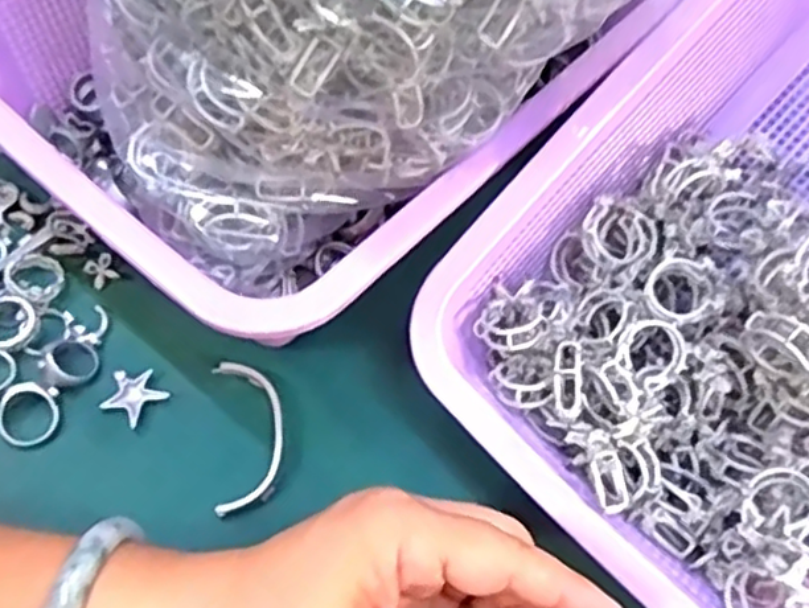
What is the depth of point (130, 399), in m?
0.347
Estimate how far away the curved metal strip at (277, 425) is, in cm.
34.4
